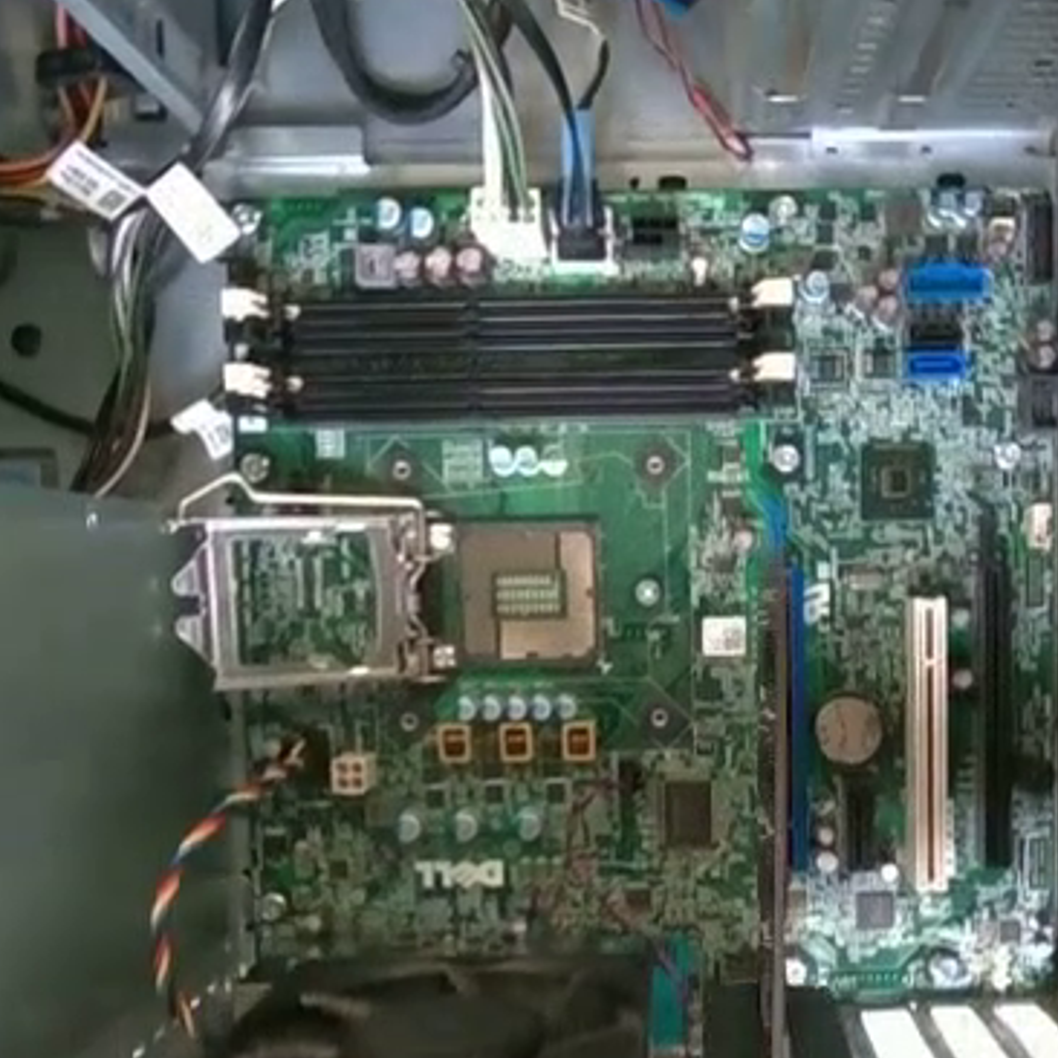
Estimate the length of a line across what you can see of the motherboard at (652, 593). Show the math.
Actual size ≈ 22.7 cm
Opposite edges: (648, 192), (656, 952)
Size in pixels = √((656 − 648)² + (952 − 192)²) = 760 px
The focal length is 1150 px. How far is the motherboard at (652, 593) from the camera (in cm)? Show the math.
Depth = focal length × actual size ÷ size in pixels = 1150 × 22.7 ÷ 760 = 34.3 cm
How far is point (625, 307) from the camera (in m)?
0.331
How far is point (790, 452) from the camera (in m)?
0.338
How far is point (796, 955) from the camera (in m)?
0.351
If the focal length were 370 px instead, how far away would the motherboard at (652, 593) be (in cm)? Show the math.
Depth = focal length × actual size ÷ size in pixels = 370 × 22.7 ÷ 760 = 11.1 cm
